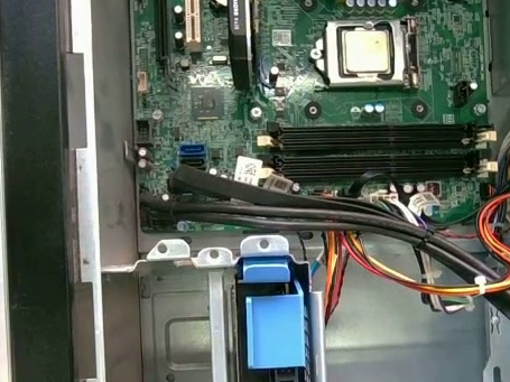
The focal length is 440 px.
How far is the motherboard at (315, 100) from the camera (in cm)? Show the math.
Physical span ~ 24.5 cm
Endpoints: (135, 100), (487, 100)
Span in the image = 487 - 135 = 352 px
Depth = focal length * physical span / span in the image = 440 * 24.5 / 352 = 30.6 cm
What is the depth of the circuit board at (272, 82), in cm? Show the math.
Physical span ~ 24.5 cm
Endpoints: (135, 88), (485, 75)
Span in the image = sqrt((485 - 135)**2 + (88 - 75)**2) = 350 px
Depth = focal length * physical span / span in the image = 440 * 24.5 / 350 = 30.8 cm
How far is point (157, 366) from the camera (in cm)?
30.9
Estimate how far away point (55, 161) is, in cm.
13.9
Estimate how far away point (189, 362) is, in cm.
31.0
